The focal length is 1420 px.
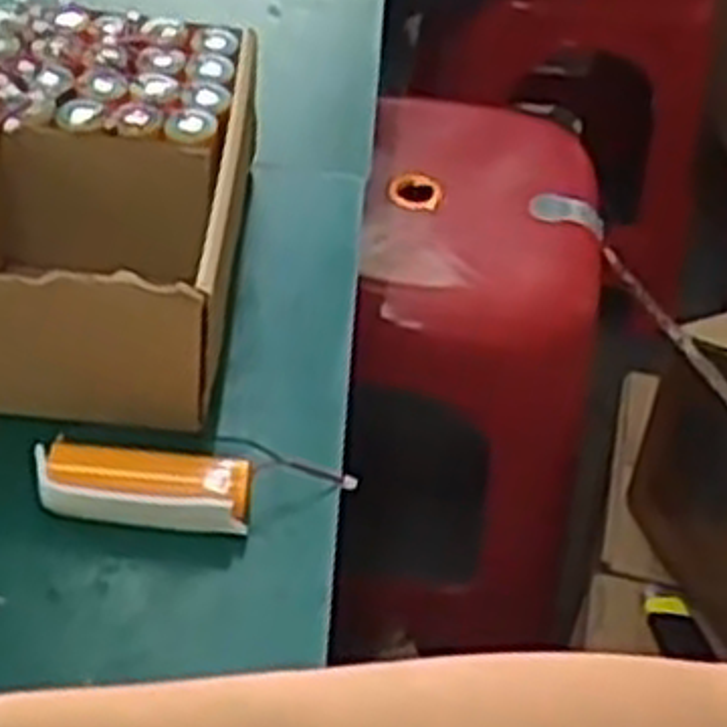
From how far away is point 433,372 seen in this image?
1128 mm

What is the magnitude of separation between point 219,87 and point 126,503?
185mm

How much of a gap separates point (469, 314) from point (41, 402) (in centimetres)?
62.6

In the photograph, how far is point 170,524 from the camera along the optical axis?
498mm

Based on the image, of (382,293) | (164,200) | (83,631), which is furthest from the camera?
(382,293)

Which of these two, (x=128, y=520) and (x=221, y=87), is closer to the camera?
(x=128, y=520)

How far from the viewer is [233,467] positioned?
499 mm

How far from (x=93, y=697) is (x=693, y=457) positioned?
0.746m

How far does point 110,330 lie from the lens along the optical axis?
0.493 meters

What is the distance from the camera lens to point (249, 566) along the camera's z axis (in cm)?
50.1

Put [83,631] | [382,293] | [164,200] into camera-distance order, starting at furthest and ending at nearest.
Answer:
[382,293]
[164,200]
[83,631]

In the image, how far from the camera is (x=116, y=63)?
23.01 inches

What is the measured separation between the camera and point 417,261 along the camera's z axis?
3.655ft

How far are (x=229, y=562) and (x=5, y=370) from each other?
107mm

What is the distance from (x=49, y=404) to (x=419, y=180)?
68.3 centimetres

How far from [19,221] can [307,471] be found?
168 millimetres

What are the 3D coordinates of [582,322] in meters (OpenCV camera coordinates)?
(0.175, -0.033, 1.135)

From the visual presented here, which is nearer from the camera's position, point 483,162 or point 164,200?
point 164,200

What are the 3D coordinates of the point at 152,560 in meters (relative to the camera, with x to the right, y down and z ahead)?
(-0.074, 0.069, 0.495)

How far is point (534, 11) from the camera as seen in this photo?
155.0 cm

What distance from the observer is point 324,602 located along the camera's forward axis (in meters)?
0.499

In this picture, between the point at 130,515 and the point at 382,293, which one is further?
the point at 382,293

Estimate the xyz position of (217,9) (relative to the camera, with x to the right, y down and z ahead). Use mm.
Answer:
(-84, -204, 809)
